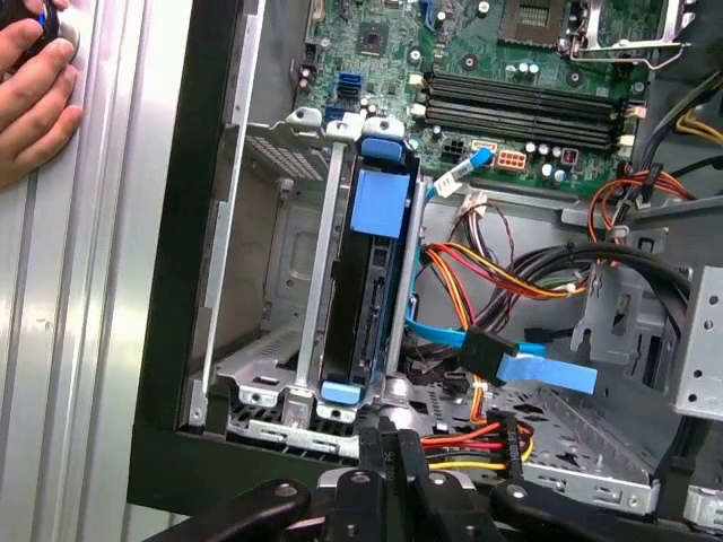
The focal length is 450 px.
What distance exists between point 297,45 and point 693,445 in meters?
0.332

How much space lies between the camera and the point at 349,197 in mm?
195

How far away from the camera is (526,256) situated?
0.298 meters

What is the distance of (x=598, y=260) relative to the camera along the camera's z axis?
0.916ft

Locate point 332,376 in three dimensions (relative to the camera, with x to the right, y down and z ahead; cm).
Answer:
(-1.3, 4.4, 19.9)

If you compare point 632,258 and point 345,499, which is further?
point 632,258

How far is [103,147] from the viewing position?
1.194 ft

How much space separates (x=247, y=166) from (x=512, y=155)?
18.1 cm

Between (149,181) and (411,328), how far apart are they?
10.08 inches

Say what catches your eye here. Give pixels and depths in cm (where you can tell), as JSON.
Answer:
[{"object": "drive cage", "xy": [288, 339], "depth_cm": 30.2}, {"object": "disk", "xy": [367, 296], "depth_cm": 19.7}, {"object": "blue data cable", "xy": [531, 364]}]

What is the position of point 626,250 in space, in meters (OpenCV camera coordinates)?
(0.156, -0.016, 0.261)

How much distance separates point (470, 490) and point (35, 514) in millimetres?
442

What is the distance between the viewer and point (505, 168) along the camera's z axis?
31.9 cm

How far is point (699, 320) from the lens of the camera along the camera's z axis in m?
0.178

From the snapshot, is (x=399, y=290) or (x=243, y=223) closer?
(x=399, y=290)

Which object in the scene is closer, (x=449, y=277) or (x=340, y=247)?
(x=340, y=247)

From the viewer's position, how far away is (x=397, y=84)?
32.6cm

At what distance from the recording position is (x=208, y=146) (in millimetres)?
179
